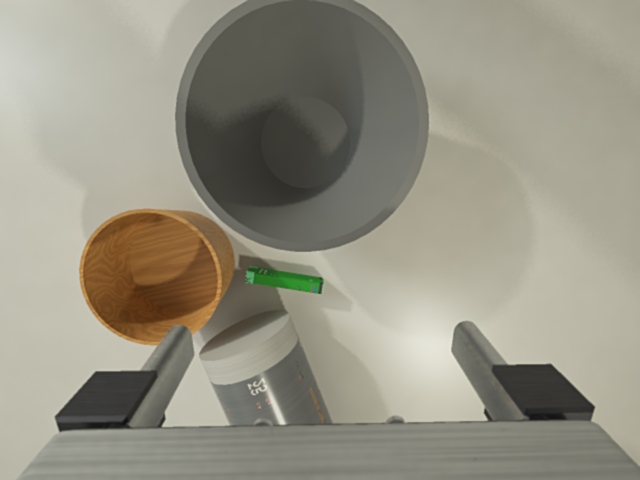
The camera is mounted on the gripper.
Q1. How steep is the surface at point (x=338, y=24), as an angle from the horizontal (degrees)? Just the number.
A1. 65

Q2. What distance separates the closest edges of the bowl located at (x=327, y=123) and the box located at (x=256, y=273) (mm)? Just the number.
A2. 43

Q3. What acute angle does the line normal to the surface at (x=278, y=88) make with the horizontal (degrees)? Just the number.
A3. 29

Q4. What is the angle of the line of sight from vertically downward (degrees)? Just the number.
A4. 8

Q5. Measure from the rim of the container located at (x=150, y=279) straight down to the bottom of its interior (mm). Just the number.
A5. 41

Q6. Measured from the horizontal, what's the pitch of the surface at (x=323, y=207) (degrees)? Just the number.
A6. 62

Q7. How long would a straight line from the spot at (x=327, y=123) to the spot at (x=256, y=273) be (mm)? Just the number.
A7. 107

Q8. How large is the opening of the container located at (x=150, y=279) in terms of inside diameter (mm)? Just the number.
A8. 73

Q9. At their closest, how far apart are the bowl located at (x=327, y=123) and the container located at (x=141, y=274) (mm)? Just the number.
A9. 19

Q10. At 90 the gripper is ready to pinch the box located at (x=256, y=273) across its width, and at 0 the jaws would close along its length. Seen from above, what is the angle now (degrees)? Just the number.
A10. 10

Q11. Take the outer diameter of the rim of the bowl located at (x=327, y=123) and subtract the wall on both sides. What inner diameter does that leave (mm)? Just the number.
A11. 113

